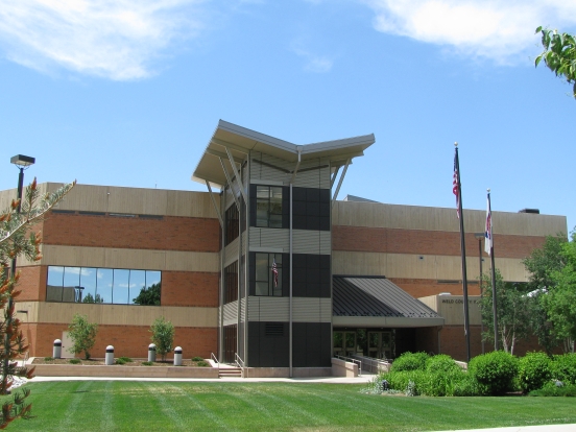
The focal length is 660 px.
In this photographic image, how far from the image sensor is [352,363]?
32483 millimetres

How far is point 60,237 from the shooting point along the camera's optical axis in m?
39.8

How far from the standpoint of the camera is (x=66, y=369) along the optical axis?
32.1 metres

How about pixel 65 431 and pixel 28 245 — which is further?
pixel 65 431

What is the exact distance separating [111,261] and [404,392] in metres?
23.5

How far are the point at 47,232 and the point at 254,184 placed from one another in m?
13.7

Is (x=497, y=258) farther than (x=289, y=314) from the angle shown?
Yes

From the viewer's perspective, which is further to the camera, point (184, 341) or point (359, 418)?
point (184, 341)

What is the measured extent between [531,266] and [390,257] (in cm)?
893

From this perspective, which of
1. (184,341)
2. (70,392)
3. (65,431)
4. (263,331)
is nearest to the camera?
(65,431)

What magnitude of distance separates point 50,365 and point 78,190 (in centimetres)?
1227

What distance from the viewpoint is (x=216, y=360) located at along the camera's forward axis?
4051 centimetres

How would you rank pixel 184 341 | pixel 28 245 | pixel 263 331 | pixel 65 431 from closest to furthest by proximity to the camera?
1. pixel 28 245
2. pixel 65 431
3. pixel 263 331
4. pixel 184 341

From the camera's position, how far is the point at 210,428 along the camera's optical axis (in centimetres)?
1428

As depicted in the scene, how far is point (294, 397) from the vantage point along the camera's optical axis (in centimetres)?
1983

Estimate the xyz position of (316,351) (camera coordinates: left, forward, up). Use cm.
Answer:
(-151, 3477, -711)

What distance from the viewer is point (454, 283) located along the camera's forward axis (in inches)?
1786

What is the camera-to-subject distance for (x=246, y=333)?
110 feet

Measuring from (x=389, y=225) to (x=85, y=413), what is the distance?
3132cm

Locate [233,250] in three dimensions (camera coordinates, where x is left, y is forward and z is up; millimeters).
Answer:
(3169, 38180, -2022)

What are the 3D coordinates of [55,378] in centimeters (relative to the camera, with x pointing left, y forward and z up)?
(1078, 3055, -754)

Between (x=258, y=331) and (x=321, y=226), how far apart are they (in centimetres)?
658

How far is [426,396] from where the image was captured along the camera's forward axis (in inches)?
853
